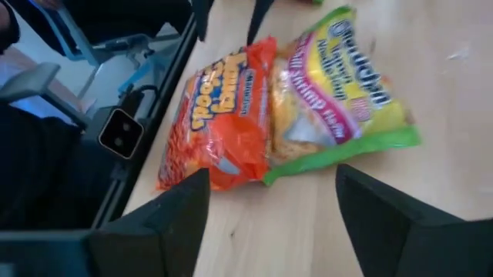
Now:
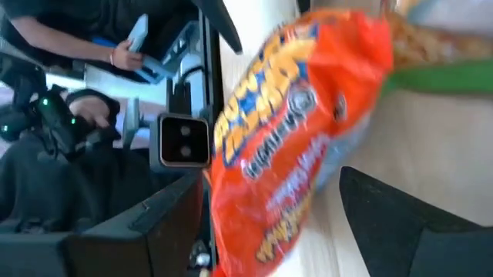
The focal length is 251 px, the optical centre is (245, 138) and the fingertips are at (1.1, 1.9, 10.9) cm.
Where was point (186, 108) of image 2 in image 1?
[132, 111]
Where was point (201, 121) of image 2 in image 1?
[139, 125]
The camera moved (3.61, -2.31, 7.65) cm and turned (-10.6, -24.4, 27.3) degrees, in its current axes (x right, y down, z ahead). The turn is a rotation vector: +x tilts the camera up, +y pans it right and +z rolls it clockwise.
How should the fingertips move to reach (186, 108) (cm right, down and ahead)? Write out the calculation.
In image 1: (132, 111)
Lens distortion: small
Without the rotation = (132, 111) rotated by (10.6, 24.4, -27.3) degrees = (231, 96)
Disparity in x = 231 - 186 = 45 px
Pixels from centre = 231 - 245 = -14 px
Depth = (focal length * move right - pixels from centre * move ahead) / disparity = (251 * 3.61 - (-14) * 7.65) / 45 = (906.11 - (-107.1)) / 45 = 1013.21 / 45 = 22.5 cm
Right of the camera = (x - centre x) * depth / focal length = (186 - 245) * 22.5 / 251 = -5.3 cm
Down from the camera = (y - centre y) * depth / focal length = (108 - 138) * 22.5 / 251 = -2.7 cm
From the fingertips = (right, down, depth) - fingertips = (-5.3, -2.7, 22.5) - (1.1, 1.9, 10.9) = (-6.4, -4.6, 11.6) cm
Is that point where the fingertips would close? no
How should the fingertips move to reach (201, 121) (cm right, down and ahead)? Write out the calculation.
In image 1: (139, 125)
Lens distortion: small
Without the rotation = (139, 125) rotated by (10.6, 24.4, -27.3) degrees = (242, 104)
Disparity in x = 242 - 201 = 41 px
Pixels from centre = 242 - 245 = -3 px
Depth = (focal length * move right - pixels from centre * move ahead) / disparity = (251 * 3.61 - (-3) * 7.65) / 41 = (906.11 - (-22.95)) / 41 = 929.06 / 41 = 22.7 cm
Right of the camera = (x - centre x) * depth / focal length = (201 - 245) * 22.7 / 251 = -4.0 cm
Down from the camera = (y - centre y) * depth / focal length = (121 - 138) * 22.7 / 251 = -1.5 cm
From the fingertips = (right, down, depth) - fingertips = (-4.0, -1.5, 22.7) - (1.1, 1.9, 10.9) = (-5.1, -3.4, 11.8) cm
Is that point where the fingertips would close? no
